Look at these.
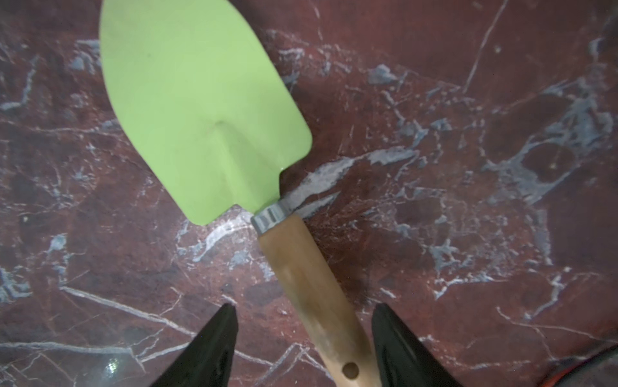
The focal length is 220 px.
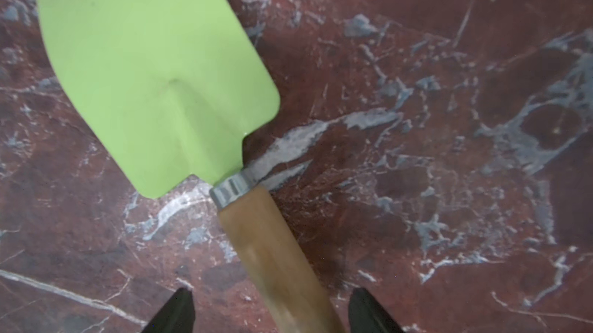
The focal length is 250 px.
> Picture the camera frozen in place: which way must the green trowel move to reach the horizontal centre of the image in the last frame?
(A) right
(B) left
(A) right
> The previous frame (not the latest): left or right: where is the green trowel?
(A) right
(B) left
(B) left
